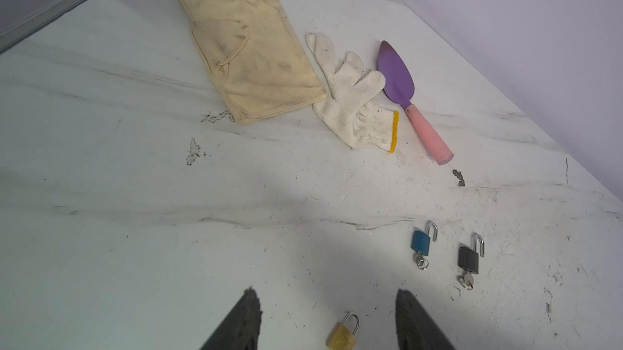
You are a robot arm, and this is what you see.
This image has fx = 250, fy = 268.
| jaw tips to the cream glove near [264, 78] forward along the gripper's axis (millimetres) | 272 |
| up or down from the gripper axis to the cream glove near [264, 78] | up |
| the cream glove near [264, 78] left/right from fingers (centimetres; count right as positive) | -8.1 |
